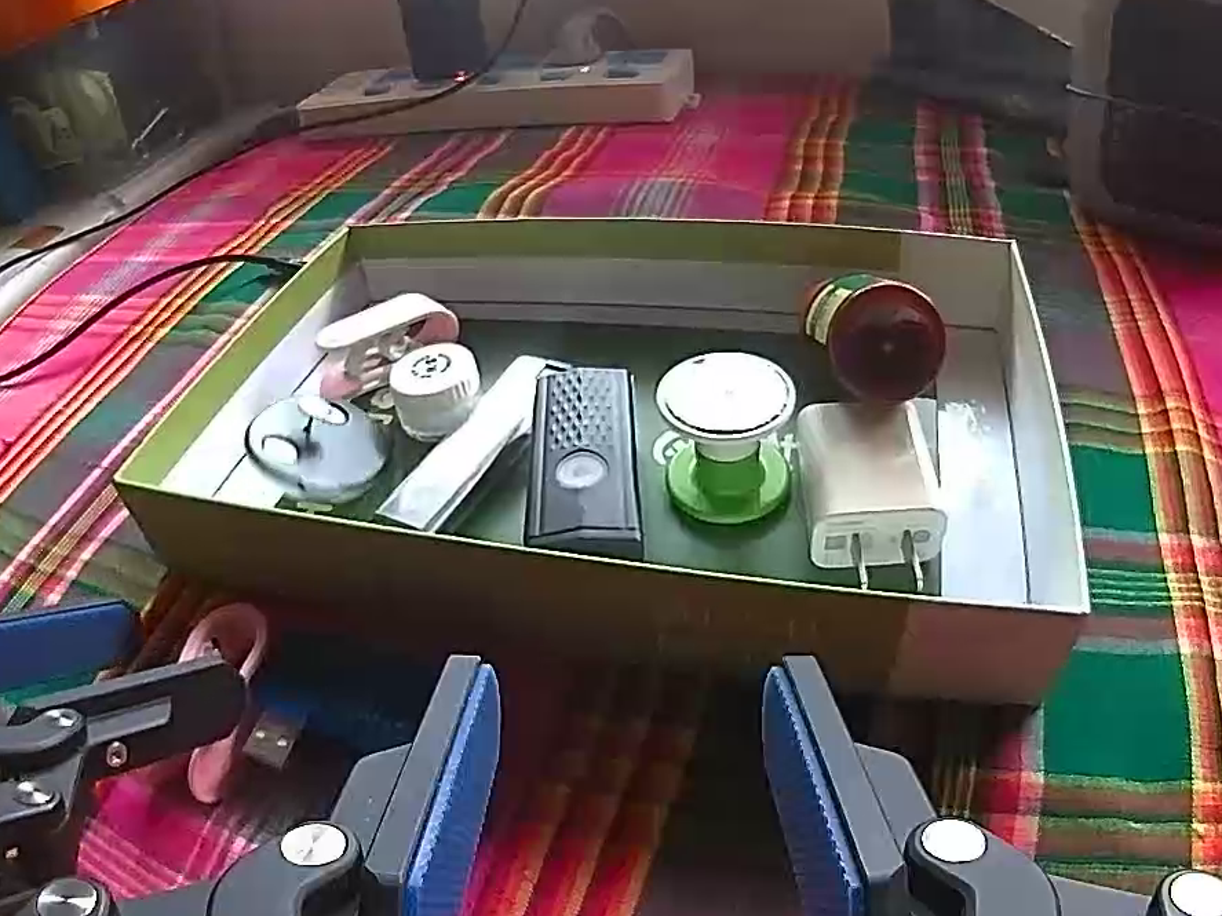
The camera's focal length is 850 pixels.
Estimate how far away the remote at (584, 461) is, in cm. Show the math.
Actual span ~ 2.7 cm
Opposite edges: (529, 460), (636, 463)
Span in the image = sqrt((636 - 529)**2 + (463 - 460)**2) = 107 px
Distance = focal length * actual span / span in the image = 850 * 2.7 / 107 = 21.4 cm
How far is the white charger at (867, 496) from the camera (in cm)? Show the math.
Actual span ~ 3.2 cm
Opposite edges: (804, 501), (939, 491)
Span in the image = sqrt((939 - 804)**2 + (501 - 491)**2) = 135 px
Distance = focal length * actual span / span in the image = 850 * 3.2 / 135 = 20.1 cm
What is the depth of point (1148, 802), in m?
0.144
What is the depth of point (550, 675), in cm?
18.9
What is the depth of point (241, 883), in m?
0.069
